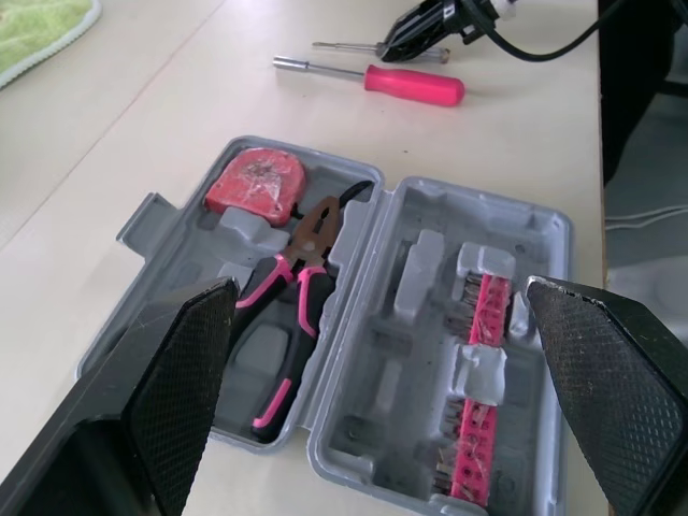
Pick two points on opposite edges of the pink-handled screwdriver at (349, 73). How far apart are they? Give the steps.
Physical size ≈ 18.2 cm
Edges: (273, 60), (463, 94)
Size in the image = √((463 - 273)² + (94 - 60)²) = 193 px
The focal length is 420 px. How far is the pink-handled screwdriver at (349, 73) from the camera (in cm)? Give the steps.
Depth = focal length · physical size / size in the image = 420 · 18.2 / 193 = 39.6 cm
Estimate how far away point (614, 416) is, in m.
0.070
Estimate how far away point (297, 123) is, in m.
0.361
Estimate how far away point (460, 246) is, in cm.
27.7
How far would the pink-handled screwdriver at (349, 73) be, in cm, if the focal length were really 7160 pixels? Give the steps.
Depth = focal length · physical size / size in the image = 7160 · 18.2 / 193 = 675.2 cm
